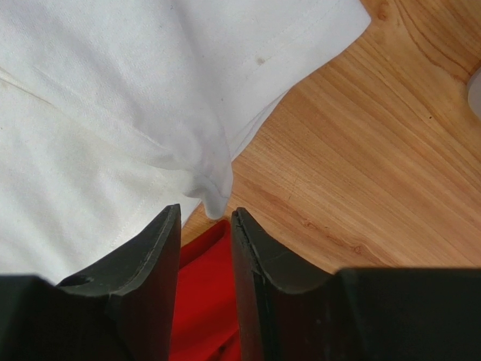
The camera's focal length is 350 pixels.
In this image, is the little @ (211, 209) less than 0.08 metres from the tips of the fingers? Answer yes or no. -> Yes
